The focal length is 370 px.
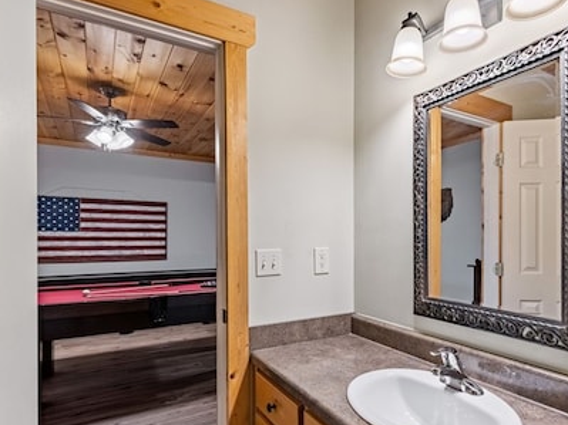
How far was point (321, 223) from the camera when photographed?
5.91 ft

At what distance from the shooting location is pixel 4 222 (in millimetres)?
1218

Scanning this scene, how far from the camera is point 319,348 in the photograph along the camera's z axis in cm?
156

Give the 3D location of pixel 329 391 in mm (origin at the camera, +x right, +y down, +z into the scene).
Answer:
(146, 563, 1114)

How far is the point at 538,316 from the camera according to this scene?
3.30 ft

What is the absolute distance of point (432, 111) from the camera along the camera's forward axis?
1.45m

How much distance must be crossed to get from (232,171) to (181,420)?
6.67 ft

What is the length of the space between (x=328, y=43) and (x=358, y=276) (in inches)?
45.7

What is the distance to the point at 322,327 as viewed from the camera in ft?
5.69

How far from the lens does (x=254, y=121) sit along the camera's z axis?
1678 millimetres

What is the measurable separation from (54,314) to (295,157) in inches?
85.4

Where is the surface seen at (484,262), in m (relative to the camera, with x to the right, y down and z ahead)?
(0.70, 0.17, 1.21)

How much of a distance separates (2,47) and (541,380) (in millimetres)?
1854

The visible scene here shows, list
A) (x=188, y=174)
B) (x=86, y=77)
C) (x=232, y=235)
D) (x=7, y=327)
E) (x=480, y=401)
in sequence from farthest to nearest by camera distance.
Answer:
1. (x=188, y=174)
2. (x=86, y=77)
3. (x=232, y=235)
4. (x=7, y=327)
5. (x=480, y=401)

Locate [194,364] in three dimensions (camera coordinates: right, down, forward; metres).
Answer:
(-0.89, 1.57, 3.85)

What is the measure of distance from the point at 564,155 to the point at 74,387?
12.7 feet

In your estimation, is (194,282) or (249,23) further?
(194,282)

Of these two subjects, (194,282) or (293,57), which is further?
(194,282)

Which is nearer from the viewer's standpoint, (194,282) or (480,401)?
(480,401)

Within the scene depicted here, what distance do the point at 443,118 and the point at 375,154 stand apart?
1.33 ft

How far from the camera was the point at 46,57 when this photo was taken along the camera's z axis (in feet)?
9.24

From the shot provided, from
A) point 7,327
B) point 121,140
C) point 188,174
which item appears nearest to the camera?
point 7,327

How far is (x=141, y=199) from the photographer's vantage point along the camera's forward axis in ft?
18.7
